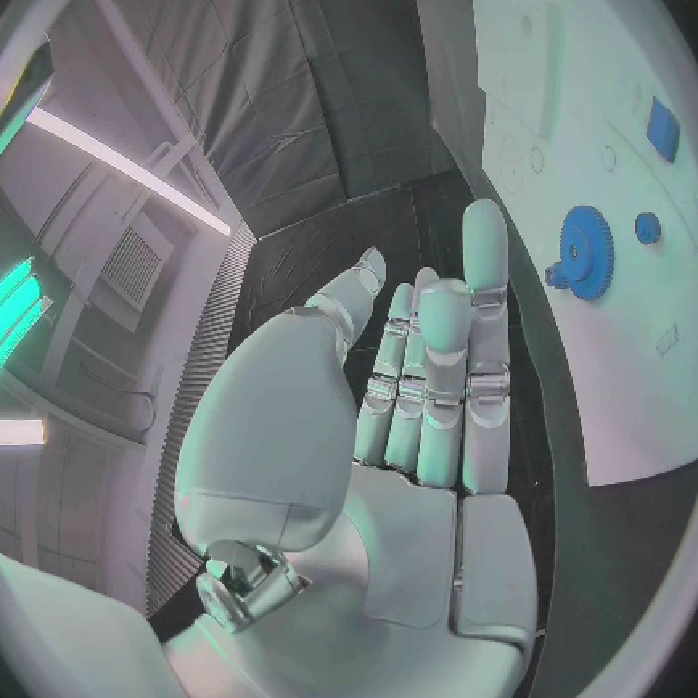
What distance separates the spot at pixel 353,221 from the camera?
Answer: 111.8 cm
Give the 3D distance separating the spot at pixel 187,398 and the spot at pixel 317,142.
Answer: 138.5 cm
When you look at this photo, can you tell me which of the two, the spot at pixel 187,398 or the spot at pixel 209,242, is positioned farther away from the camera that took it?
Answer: the spot at pixel 209,242
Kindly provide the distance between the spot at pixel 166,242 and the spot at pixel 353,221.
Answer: 195.7 cm
